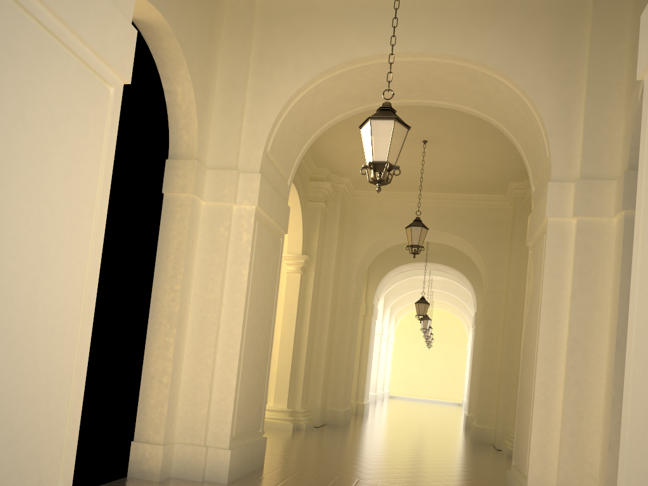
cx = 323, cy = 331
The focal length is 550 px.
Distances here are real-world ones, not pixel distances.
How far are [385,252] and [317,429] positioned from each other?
27.8ft

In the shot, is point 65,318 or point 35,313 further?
point 65,318

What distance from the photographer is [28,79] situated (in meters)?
3.28

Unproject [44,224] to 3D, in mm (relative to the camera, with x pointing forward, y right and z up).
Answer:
(3508, -1769, 674)

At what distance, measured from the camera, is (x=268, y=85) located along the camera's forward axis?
288 inches

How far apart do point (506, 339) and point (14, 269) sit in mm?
12136

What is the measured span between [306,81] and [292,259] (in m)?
6.63

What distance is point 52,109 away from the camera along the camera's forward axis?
3493mm

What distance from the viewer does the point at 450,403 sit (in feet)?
117

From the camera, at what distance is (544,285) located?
642 centimetres

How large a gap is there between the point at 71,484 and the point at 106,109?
272 cm

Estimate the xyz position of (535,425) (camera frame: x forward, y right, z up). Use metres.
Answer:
(6.31, 2.41, -1.07)

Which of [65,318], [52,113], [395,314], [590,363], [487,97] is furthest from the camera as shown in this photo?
[395,314]

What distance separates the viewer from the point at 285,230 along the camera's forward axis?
27.8 ft

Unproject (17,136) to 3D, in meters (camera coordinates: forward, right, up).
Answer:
(3.23, -1.79, 1.14)

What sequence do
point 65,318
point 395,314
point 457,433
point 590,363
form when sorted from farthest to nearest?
point 395,314 → point 457,433 → point 590,363 → point 65,318

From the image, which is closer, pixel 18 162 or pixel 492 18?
pixel 18 162

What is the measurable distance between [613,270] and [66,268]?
5515 mm

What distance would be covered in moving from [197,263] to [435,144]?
276 inches

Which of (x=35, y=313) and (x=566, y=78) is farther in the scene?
(x=566, y=78)

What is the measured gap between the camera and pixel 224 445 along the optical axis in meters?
7.04

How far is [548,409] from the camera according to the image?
6298mm

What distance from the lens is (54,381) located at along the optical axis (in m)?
3.72
